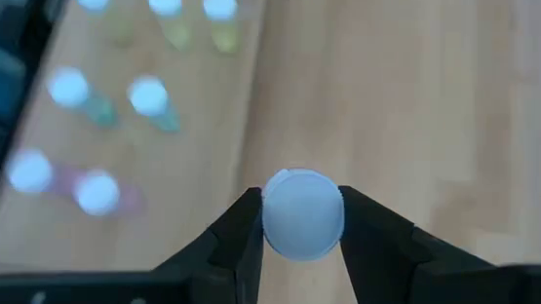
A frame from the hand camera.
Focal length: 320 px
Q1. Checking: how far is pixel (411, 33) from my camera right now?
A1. 38.1 centimetres

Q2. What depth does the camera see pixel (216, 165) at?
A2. 28.7 centimetres

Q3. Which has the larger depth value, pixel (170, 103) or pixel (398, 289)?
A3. pixel (170, 103)

